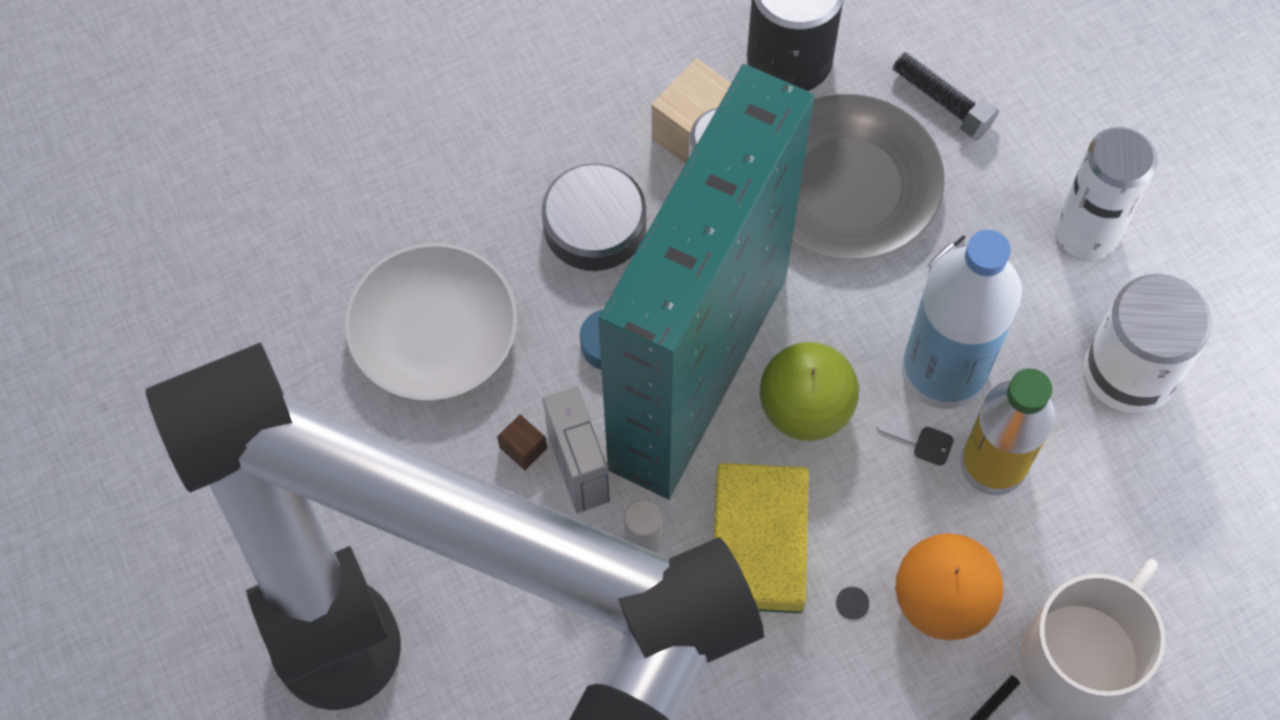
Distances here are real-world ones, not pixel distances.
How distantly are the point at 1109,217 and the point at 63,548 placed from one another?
847 millimetres

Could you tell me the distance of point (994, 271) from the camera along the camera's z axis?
4.356ft

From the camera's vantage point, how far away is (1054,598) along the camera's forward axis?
1.377 m

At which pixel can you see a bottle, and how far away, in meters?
(962,322), 1.372 meters

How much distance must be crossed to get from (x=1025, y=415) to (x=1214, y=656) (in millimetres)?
252

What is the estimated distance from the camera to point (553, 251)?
5.124 ft

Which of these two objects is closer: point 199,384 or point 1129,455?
point 199,384

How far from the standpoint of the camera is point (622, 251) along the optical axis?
5.053 feet

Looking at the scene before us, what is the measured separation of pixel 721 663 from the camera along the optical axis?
4.715 ft

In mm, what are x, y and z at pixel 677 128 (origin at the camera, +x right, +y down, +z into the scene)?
(30, -188, 1559)

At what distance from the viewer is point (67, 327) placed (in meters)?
1.546

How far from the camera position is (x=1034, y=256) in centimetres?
156.7

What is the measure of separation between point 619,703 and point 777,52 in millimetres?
616

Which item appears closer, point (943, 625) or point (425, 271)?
point (943, 625)

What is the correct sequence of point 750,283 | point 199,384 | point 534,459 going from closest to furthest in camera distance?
point 199,384, point 750,283, point 534,459

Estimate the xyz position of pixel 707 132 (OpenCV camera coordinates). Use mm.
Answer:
(45, -152, 1278)

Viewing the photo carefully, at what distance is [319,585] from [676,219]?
349 mm

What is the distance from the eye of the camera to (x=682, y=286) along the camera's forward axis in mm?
1234
